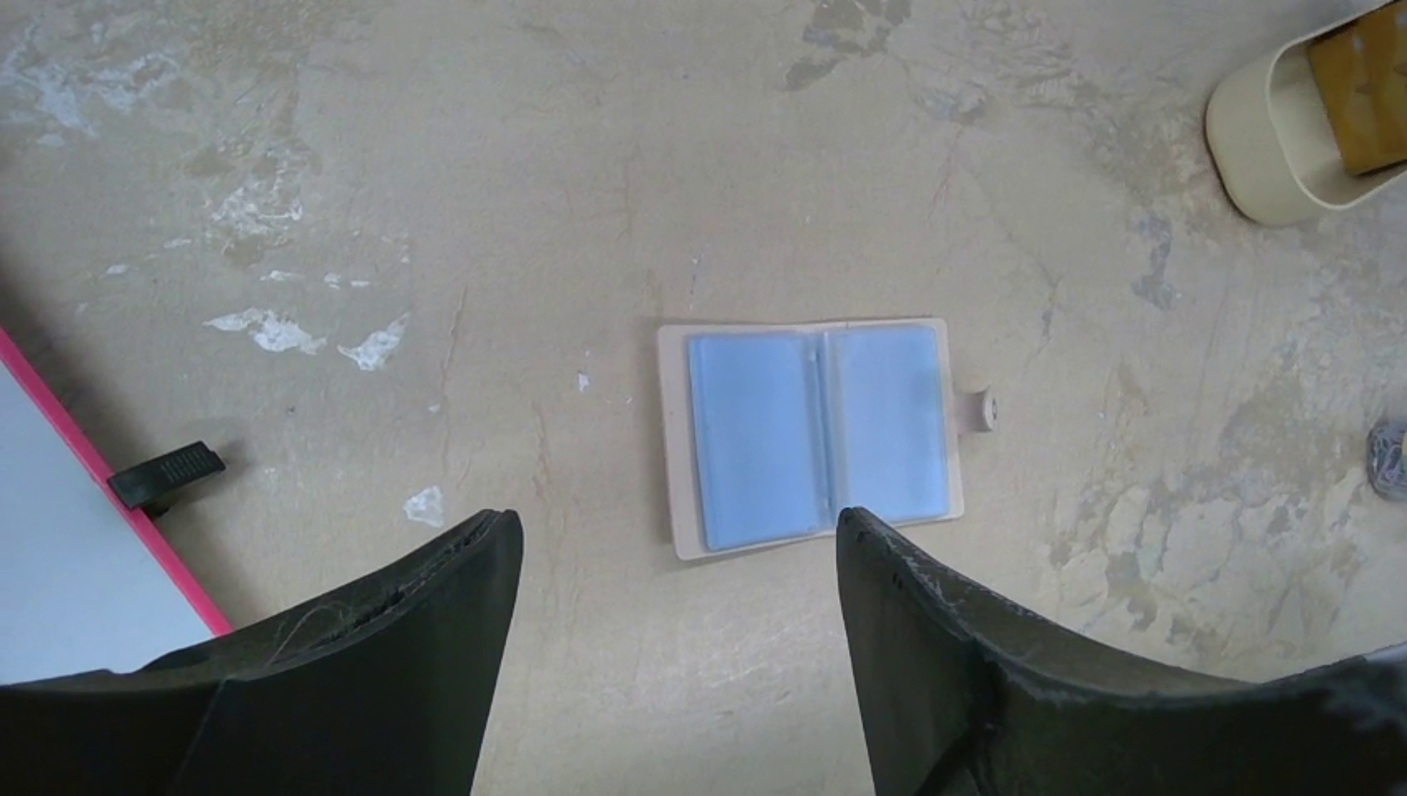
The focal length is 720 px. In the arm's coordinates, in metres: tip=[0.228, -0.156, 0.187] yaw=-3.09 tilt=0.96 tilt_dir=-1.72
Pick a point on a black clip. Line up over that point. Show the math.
Black clip: at (143, 485)
Where the gripper would land: (584, 497)
Error right in the image ≈ -0.153 m
Error up in the image ≈ 0.005 m
Image right, in the arm's axes = (cos(yaw), sin(yaw)) = (cos(-3.09), sin(-3.09)) = (-0.999, -0.052)
Image up, in the arm's axes = (-sin(yaw), cos(yaw)) = (0.052, -0.999)
Move = error right × image right + error up × image up = -0.153 × (-0.999, -0.052) + 0.005 × (0.052, -0.999) = (0.153, 0.003) m
Target = tip + move = (0.228, -0.156) + (0.153, 0.003) = (0.381, -0.153) m
Distance to move = √(0.153² + 0.003²) = 0.153 m
Lined up already (within 0.02 m)? 0.153 ≥ 0.02, so no
